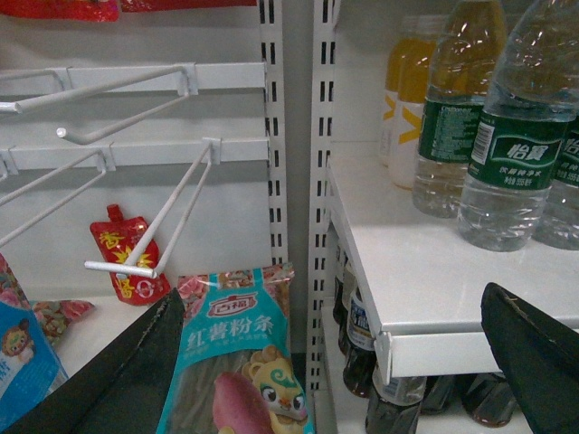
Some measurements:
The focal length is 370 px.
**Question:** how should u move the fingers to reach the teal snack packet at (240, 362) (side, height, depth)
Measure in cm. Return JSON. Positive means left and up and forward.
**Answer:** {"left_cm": 7.9, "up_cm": -31.3, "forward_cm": 23.5}

